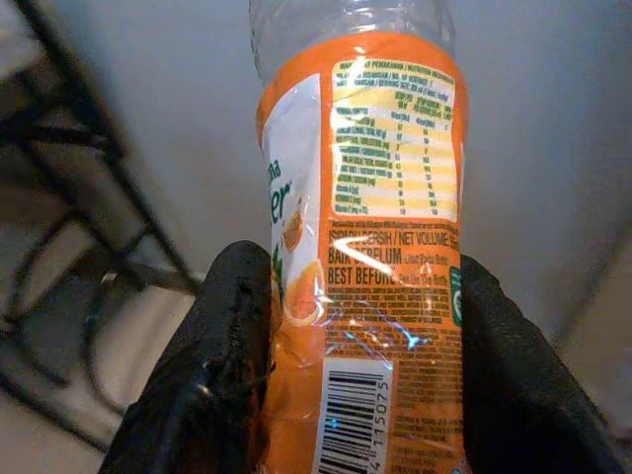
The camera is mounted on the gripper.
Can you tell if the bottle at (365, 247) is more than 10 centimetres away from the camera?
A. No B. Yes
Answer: A
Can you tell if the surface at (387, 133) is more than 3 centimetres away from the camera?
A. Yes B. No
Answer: A
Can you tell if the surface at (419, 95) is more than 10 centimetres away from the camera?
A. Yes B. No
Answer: B
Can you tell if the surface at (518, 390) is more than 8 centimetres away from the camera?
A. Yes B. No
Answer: B
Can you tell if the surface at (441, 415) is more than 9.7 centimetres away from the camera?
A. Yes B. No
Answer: B
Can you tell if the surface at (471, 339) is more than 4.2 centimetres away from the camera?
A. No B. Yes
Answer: B
